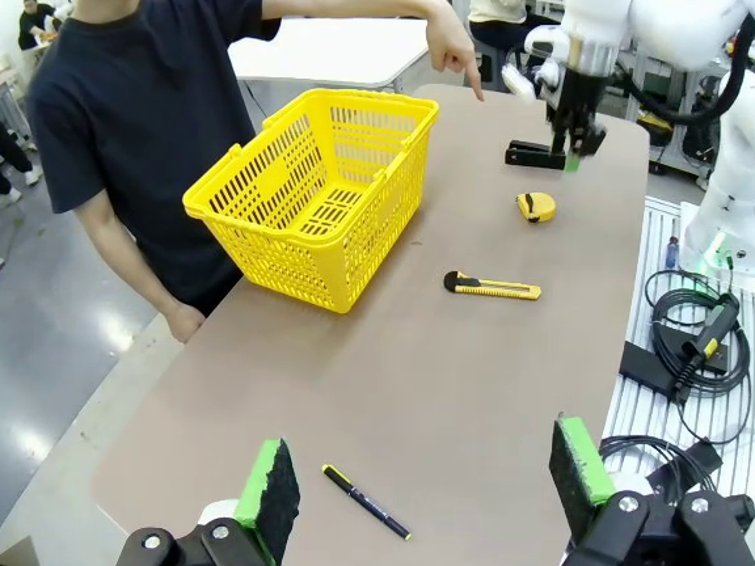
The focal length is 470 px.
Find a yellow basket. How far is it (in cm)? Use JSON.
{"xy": [307, 206], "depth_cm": 84.3}
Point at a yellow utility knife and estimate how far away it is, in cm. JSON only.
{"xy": [455, 282], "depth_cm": 70.1}
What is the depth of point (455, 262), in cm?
73.9
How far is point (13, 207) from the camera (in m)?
2.786
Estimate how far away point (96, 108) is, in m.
0.575
